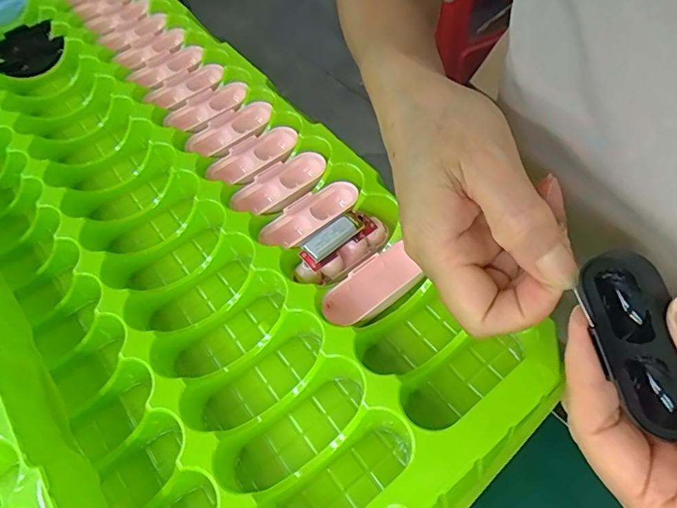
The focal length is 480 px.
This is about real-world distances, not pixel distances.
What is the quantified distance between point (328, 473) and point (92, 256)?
0.166m

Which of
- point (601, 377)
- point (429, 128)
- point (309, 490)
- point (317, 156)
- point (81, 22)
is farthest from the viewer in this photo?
point (81, 22)

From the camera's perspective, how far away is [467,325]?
0.183 meters

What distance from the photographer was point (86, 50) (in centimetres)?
34.9

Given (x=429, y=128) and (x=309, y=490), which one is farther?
(x=309, y=490)

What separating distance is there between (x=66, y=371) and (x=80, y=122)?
0.189 meters

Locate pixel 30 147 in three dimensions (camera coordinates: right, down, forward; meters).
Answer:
(-0.194, -0.067, 0.309)

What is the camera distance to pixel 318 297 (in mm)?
241

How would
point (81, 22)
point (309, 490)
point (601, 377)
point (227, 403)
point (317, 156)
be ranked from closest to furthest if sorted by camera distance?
point (601, 377) → point (309, 490) → point (227, 403) → point (317, 156) → point (81, 22)

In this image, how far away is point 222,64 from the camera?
13.31 inches

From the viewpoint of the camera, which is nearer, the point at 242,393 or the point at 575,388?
the point at 575,388

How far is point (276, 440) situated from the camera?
0.225m

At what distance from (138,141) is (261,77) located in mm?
92

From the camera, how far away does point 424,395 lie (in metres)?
0.226

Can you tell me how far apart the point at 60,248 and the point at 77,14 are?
21.1 cm

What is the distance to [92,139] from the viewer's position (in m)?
0.336

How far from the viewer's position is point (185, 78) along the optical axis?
0.343 m

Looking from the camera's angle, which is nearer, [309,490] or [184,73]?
[309,490]

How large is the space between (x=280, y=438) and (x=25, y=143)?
24.6 centimetres

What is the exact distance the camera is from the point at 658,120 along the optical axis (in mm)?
182

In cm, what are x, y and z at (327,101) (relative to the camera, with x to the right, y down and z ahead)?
(-3.0, -43.0, 136.5)

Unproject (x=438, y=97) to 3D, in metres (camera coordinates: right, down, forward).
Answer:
(0.040, -0.062, 0.192)

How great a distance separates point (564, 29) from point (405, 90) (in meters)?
0.078
